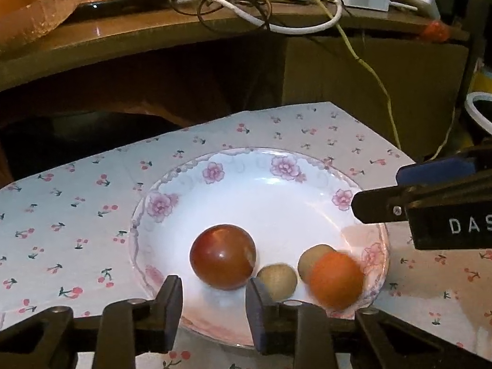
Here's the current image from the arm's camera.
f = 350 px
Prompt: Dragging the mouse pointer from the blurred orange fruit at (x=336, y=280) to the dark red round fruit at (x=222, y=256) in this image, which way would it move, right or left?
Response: left

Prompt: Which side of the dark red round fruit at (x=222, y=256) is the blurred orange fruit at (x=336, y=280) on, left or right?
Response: right

